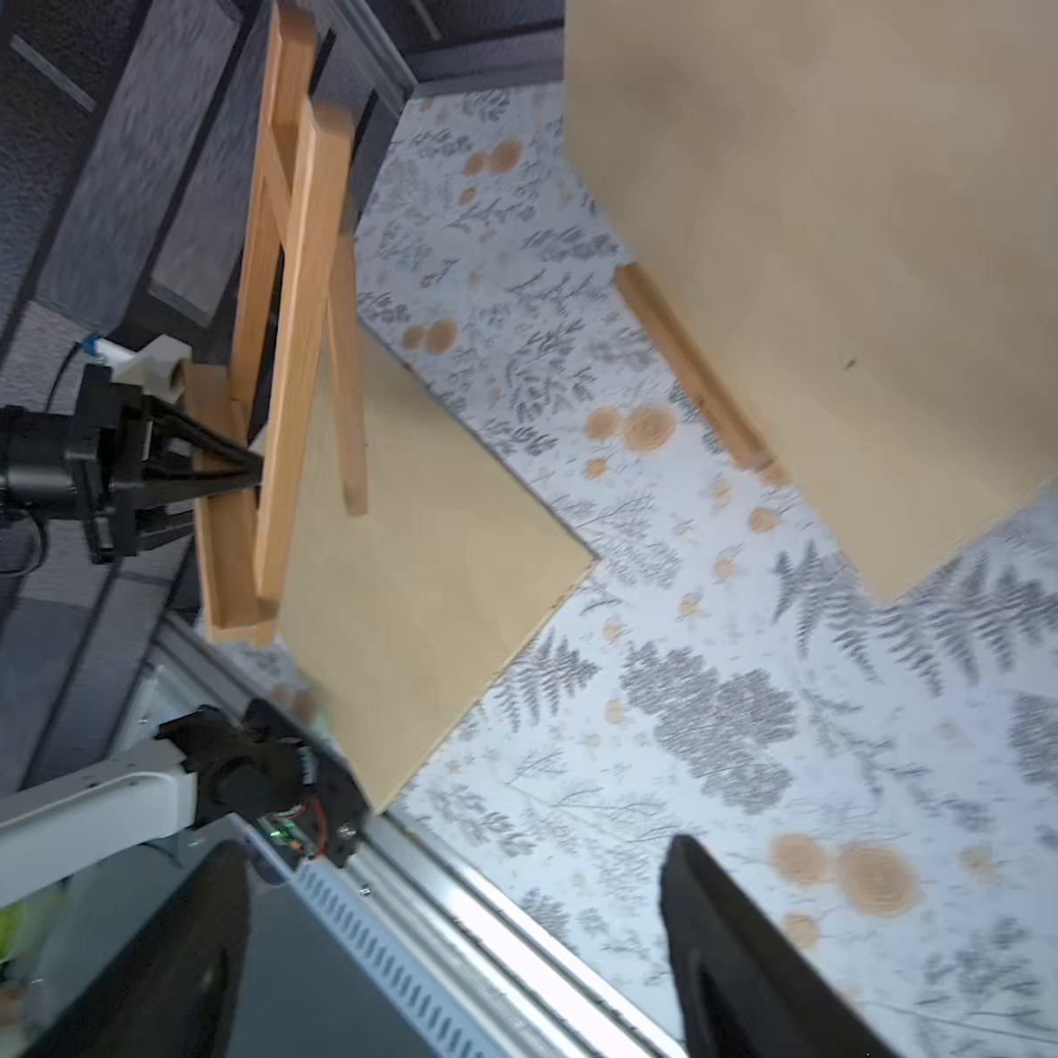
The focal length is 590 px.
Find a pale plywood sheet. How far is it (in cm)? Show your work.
Pixel: (426, 585)
Edges: (289, 647), (487, 451)
Apparent size = √((487 − 289)² + (647 − 451)²) = 279 px
Real size ≈ 28.8 cm
Distance = focal length × real size ÷ apparent size = 590 × 28.8 ÷ 279 = 60.9 cm
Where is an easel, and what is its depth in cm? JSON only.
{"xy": [232, 607], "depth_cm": 32.3}
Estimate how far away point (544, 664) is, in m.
0.493
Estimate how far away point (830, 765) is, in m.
0.380
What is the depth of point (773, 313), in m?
0.353
